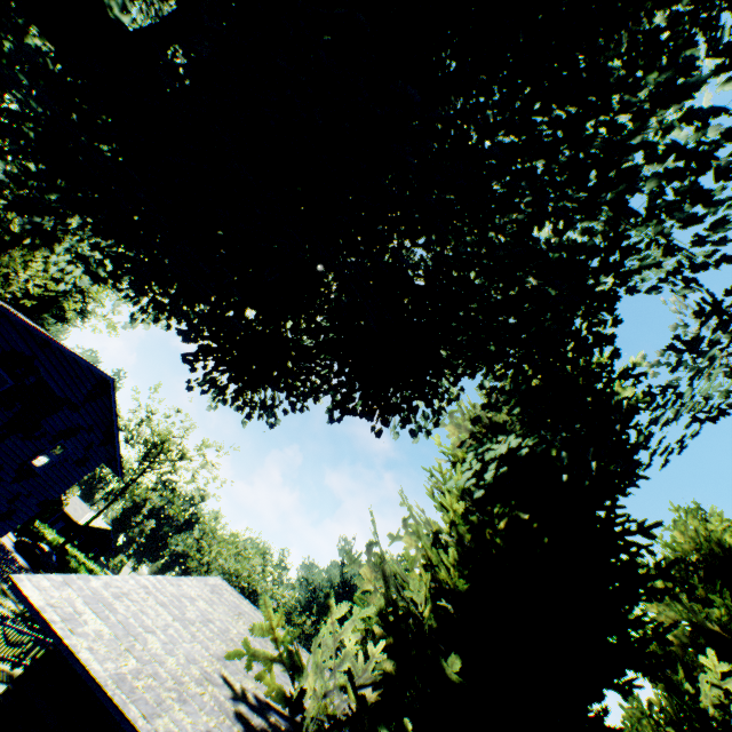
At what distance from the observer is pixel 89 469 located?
2017cm

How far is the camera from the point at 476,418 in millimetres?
7539

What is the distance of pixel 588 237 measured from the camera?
346 inches

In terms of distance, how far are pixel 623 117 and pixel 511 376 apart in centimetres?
824

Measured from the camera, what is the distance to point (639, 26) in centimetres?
966

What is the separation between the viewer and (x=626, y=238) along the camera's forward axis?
8031 millimetres

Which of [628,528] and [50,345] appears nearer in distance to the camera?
[628,528]

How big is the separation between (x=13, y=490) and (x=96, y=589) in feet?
51.6

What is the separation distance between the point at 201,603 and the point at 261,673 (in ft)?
8.92

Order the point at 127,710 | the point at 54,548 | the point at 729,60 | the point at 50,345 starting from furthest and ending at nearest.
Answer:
the point at 54,548, the point at 50,345, the point at 729,60, the point at 127,710

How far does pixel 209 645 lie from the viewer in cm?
733

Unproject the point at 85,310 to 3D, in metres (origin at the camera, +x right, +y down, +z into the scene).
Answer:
(-42.51, -8.40, 55.41)

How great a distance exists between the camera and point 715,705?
48.1 ft

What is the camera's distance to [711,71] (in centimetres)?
704

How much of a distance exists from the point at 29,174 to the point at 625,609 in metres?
13.1

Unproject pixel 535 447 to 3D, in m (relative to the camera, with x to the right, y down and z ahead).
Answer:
(4.73, 2.28, 10.20)

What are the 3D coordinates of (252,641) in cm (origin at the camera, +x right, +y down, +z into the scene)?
(-271, 655, 871)

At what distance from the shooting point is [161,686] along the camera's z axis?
541 centimetres

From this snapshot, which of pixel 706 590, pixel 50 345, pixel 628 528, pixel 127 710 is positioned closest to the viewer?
pixel 127 710

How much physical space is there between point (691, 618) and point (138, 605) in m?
24.6

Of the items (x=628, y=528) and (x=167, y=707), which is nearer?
(x=167, y=707)

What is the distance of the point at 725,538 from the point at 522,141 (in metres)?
21.9

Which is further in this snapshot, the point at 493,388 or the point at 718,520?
the point at 718,520
